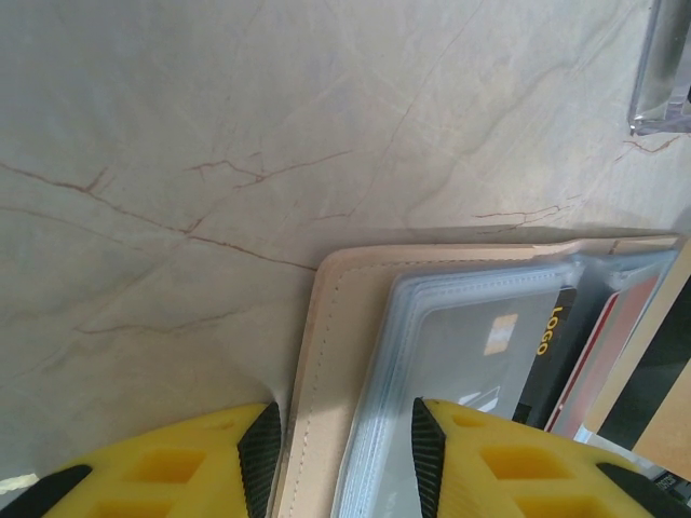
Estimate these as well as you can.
point x=445, y=94-to-point x=563, y=225 depth gap:
3.8 cm
point x=89, y=371 camera distance:
6.7 cm
viewer distance to point x=523, y=28:
8.1 cm
point x=201, y=461 camera depth:
6.8 cm
measured depth of point x=481, y=434:
7.1 cm
viewer distance to point x=205, y=283:
7.0 cm
